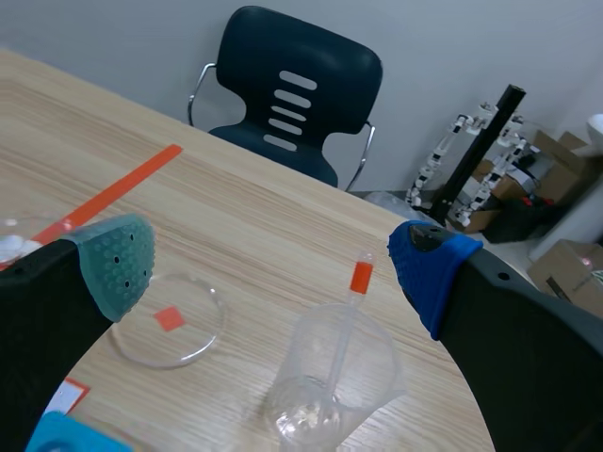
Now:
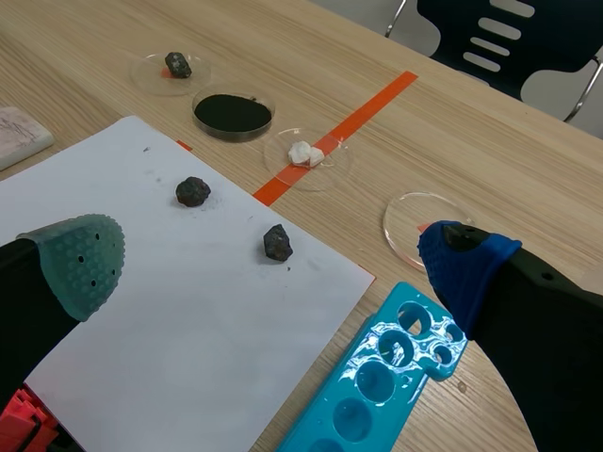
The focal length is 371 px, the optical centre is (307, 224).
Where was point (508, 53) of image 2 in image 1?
[304, 119]
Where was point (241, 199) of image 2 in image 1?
out of view
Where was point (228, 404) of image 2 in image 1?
out of view
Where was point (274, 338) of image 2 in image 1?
out of view
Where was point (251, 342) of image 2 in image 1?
out of view
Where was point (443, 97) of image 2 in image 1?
[207, 168]
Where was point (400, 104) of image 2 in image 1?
[158, 179]
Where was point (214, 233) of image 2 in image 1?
out of view
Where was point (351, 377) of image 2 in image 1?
out of view
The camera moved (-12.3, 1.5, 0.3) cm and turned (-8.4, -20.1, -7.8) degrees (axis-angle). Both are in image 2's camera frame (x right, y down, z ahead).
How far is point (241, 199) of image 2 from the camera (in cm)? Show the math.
Same point in image 1: out of view, so can't triangulate
Estimated depth ≈ 33.8 cm
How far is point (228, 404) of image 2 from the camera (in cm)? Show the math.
Same point in image 1: out of view, so can't triangulate
Estimated depth ≈ 23.6 cm
